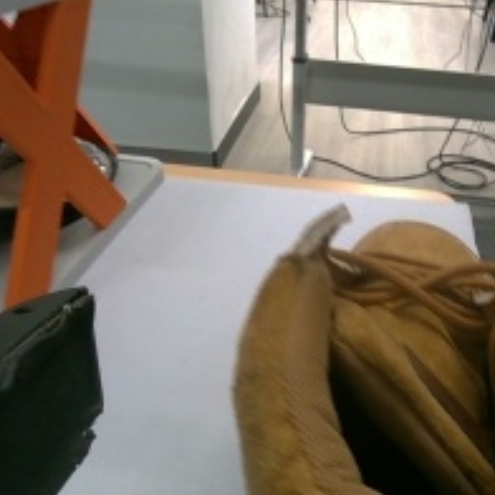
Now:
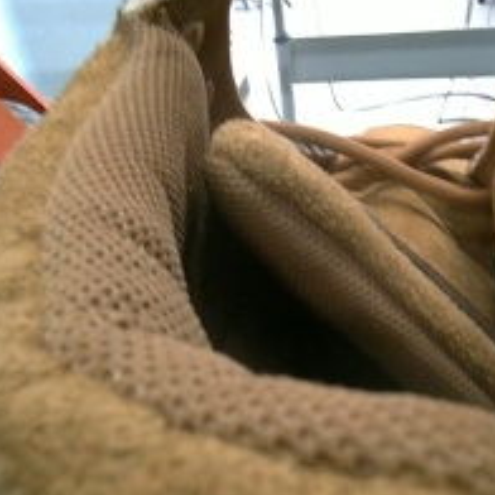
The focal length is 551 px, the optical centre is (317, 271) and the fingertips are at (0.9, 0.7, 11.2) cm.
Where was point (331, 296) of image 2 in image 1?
[393, 424]
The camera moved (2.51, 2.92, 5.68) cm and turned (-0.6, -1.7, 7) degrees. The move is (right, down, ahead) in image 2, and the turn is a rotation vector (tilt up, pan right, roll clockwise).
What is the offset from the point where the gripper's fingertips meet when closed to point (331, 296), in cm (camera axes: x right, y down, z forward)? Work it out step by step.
In image 1: (393, 424)
Lens distortion: small
Corrected for the turn = (393, 424) rotated by (0.6, 1.7, -7) degrees = (427, 407)
Shift in y = 407 - 296 = 111 px
Pixels from centre = 407 - 271 = 136 px
Depth = (focal length · move down - pixels from centre · move ahead) / shift = (551 · 2.92 - 136 · 5.68) / 111 = (1608.92 - 772.48) / 111 = 836.44 / 111 = 7.5 cm
Right of the camera = (x - centre x) · depth / focal length = (331 - 317) · 7.5 / 551 = 0.2 cm
Down from the camera = (y - centre y) · depth / focal length = (296 - 271) · 7.5 / 551 = 0.3 cm
From the fingertips = (right, down, depth) - fingertips = (0.2, 0.3, 7.5) - (0.9, 0.7, 11.2) = (-0.7, -0.4, -3.7) cm
Between the fingers? maybe
